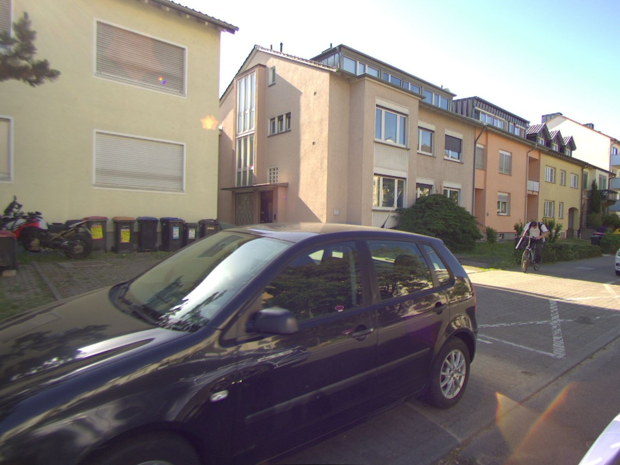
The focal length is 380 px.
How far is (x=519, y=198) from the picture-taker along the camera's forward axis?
29729mm

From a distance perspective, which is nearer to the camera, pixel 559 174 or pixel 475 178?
pixel 475 178

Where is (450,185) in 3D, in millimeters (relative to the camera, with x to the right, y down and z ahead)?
(8735, -2841, 23693)

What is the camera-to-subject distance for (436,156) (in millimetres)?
22506

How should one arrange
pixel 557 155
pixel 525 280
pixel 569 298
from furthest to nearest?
pixel 557 155
pixel 525 280
pixel 569 298

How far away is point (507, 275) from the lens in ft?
34.9

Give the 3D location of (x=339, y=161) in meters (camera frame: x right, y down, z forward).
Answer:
(1.36, -3.13, 17.63)

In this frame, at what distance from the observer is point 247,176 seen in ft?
71.8

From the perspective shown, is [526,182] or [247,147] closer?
[247,147]

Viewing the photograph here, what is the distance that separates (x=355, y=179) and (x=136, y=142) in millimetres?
9299

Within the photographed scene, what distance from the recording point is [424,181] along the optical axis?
21.9m

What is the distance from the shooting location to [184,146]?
1321 centimetres

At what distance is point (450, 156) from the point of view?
78.0 ft

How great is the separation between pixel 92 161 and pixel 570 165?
4081cm

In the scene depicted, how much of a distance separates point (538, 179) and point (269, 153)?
81.5 ft

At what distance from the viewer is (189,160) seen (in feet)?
43.7

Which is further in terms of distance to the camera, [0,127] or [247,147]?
[247,147]

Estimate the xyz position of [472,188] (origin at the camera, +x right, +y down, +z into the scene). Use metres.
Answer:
(10.85, -2.81, 25.36)

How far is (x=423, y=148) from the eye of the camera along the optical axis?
2335 cm

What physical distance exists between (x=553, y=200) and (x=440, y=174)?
18.6 m

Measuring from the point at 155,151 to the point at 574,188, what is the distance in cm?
3994

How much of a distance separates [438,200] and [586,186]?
31384mm

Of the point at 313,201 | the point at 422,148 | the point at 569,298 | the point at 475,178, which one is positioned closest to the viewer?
the point at 569,298
